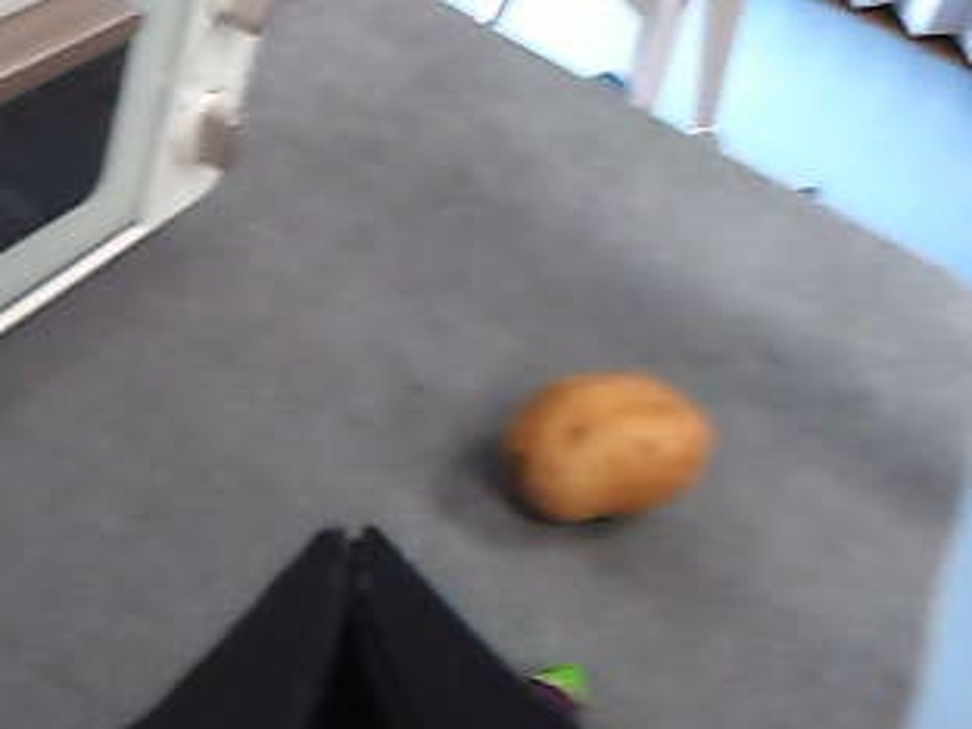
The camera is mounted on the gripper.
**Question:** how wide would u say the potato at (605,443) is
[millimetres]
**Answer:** I'd say 60mm.

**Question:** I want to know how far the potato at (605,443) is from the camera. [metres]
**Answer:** Close to 0.591m.

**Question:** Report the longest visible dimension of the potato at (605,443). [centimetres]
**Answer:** Best guess, 9.6cm.

